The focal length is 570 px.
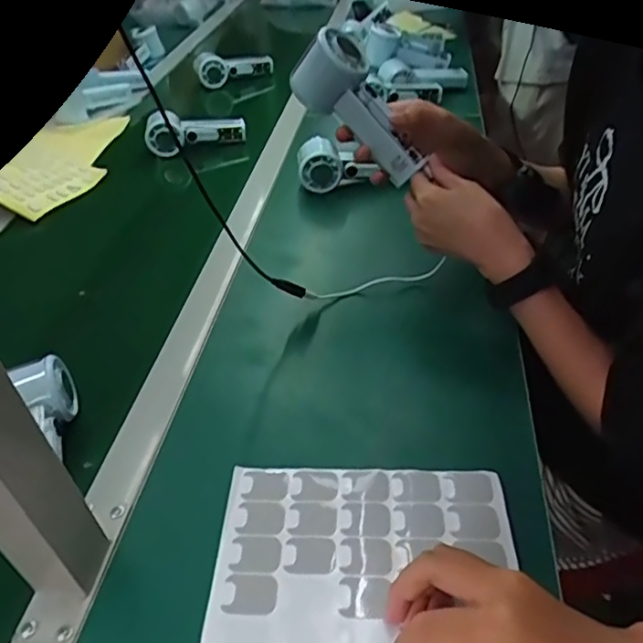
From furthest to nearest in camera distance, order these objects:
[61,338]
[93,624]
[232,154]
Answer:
[232,154] > [61,338] > [93,624]

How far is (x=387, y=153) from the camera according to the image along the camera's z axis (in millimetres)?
534

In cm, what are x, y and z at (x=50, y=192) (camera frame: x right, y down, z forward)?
(-37.1, -17.7, 78.4)

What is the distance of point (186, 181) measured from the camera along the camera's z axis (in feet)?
3.065

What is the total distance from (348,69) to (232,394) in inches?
12.00

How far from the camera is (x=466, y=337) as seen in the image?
1.732ft

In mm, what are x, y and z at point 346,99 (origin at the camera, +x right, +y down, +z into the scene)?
(23, -205, 527)

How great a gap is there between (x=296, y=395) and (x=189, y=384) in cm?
9.6

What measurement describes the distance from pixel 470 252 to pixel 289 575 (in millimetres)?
290

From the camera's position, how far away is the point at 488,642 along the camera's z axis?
0.953 feet

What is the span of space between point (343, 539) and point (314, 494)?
41 millimetres

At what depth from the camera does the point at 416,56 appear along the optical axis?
102.6 cm

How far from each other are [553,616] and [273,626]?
0.162m

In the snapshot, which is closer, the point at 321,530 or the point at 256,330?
the point at 321,530

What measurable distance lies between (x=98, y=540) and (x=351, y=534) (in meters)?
0.171

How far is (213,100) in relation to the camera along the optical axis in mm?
1099

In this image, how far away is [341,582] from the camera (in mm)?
367

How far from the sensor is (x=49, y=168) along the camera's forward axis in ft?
2.666

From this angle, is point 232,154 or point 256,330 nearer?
point 256,330

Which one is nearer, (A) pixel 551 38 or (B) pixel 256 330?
(B) pixel 256 330

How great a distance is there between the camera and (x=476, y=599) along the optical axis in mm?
307

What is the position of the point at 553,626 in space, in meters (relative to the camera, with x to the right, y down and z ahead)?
(0.118, 0.154, 0.290)

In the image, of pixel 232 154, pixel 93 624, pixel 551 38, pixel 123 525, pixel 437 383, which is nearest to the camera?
pixel 93 624
